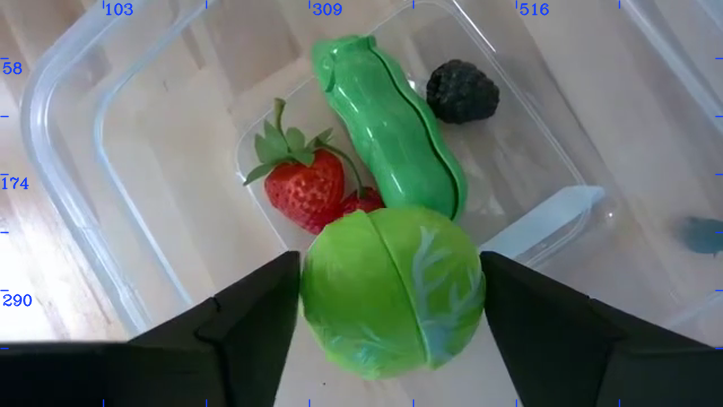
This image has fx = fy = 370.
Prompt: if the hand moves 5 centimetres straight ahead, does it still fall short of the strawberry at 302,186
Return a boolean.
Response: false

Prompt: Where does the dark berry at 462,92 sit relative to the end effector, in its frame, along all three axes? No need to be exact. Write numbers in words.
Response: three centimetres to the right, five centimetres up, four centimetres forward

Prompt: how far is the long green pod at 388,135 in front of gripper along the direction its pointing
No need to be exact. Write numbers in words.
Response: three centimetres

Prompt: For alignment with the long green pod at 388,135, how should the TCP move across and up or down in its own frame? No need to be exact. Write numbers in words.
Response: zero centimetres to the left, four centimetres up

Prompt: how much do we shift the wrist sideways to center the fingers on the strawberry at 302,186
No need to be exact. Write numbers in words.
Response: three centimetres to the left

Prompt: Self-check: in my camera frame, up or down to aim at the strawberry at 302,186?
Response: up

